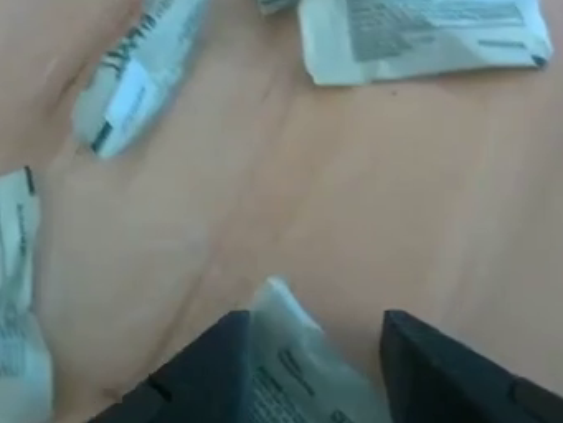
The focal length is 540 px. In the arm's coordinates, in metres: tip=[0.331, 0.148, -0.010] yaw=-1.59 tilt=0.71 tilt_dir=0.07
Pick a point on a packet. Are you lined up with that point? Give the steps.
Packet: pixel (284, 342)
Spot straight below the gripper: (330, 339)
Error right in the image ≈ -0.009 m
Error up in the image ≈ -0.001 m
Image right, in the arm's axes = (cos(yaw), sin(yaw)) = (cos(-1.59), sin(-1.59)) = (-0.019, -1.000)
Image up, in the arm's axes = (-sin(yaw), cos(yaw)) = (1.000, -0.019)
Move = error right × image right + error up × image up = -0.009 × (-0.019, -1.000) + (-0.001) × (1.000, -0.019) = (-0.001, 0.009) m
Target = tip + move = (0.331, 0.148) + (-0.001, 0.009) = (0.330, 0.157) m
Distance to move = √((-0.001)² + 0.009²) = 0.009 m
Lined up (within 0.02 m)? 0.009 < 0.02, so yes
